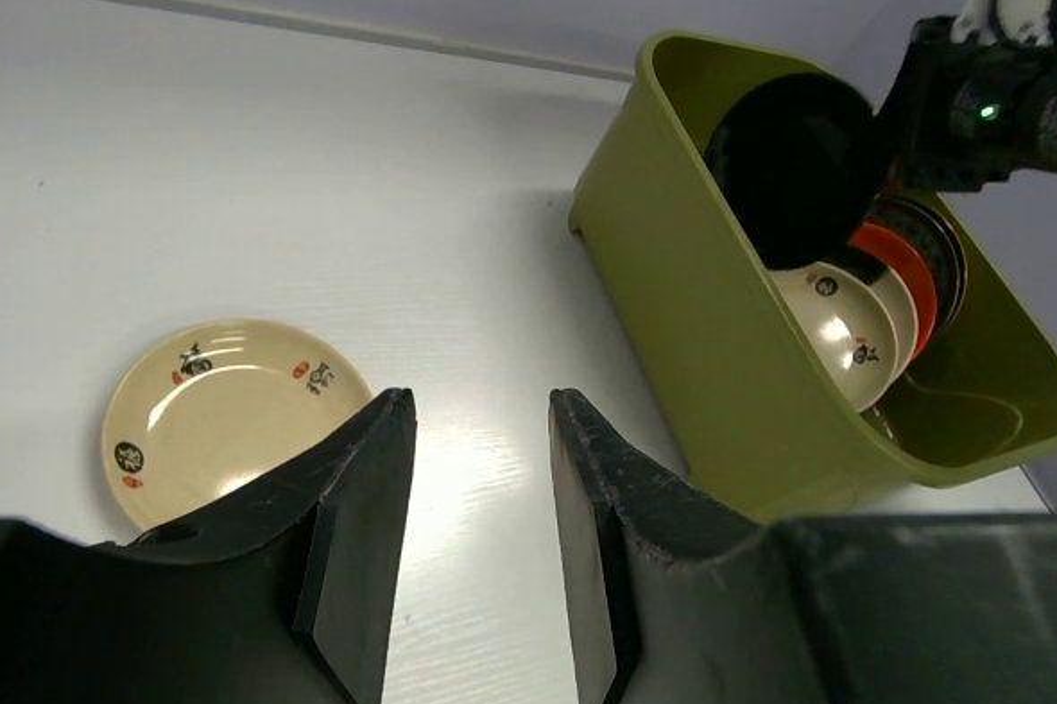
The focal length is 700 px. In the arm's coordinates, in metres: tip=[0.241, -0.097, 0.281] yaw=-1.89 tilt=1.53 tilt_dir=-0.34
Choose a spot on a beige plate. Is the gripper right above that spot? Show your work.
Beige plate: pixel (233, 394)
Going straight down, the gripper lands at: (286, 649)
Offset right in the image ≈ -0.054 m
Offset up in the image ≈ 0.132 m
Image right, in the arm's axes = (cos(yaw), sin(yaw)) = (cos(-1.89), sin(-1.89)) = (-0.314, -0.949)
Image up, in the arm's axes = (-sin(yaw), cos(yaw)) = (0.949, -0.314)
Move = offset right × image right + offset up × image up = -0.054 × (-0.314, -0.949) + 0.132 × (0.949, -0.314) = (0.142, 0.010) m
Target = tip + move = (0.241, -0.097) + (0.142, 0.010) = (0.383, -0.087) m
Distance to move = √(0.142² + 0.010²) = 0.142 m
Lined up (within 0.02 m)? 0.142 ≥ 0.02, so no
